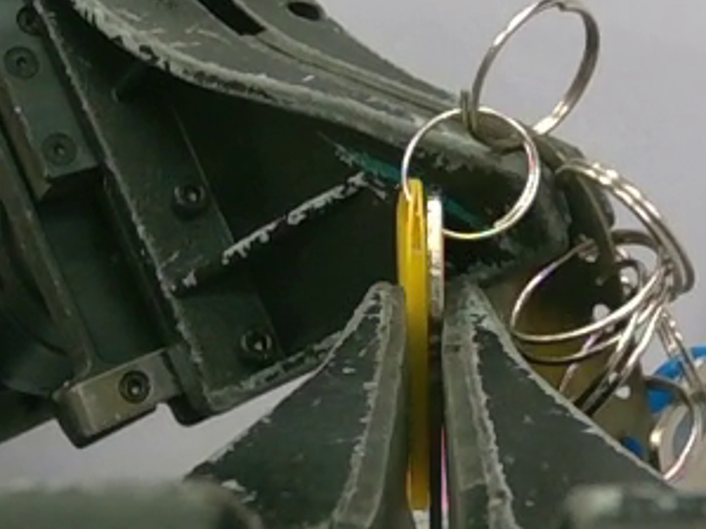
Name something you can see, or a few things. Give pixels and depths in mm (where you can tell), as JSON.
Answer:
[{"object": "yellow key", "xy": [412, 256], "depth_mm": 138}, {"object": "blue-headed key", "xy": [704, 379]}]

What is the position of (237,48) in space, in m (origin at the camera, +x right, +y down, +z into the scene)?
(-0.020, -0.039, 0.181)

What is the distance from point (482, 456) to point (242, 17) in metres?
0.127

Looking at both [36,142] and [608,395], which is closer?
[608,395]

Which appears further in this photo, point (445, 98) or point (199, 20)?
point (199, 20)

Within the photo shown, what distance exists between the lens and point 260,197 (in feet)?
0.609

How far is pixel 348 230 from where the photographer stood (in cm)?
17.2

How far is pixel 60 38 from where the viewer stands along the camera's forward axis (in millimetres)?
191

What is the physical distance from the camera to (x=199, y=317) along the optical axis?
18.7cm

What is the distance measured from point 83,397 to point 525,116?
25.55 inches

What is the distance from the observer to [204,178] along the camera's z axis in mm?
196

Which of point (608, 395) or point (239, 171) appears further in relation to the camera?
point (239, 171)

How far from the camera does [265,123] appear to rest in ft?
0.587

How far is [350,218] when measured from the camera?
0.170 metres

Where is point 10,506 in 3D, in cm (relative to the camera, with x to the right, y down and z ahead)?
(-1.1, 0.8, 3.5)

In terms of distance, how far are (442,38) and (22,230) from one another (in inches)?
22.66

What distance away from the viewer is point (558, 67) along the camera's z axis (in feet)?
2.572

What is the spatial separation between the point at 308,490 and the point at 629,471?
0.025 meters
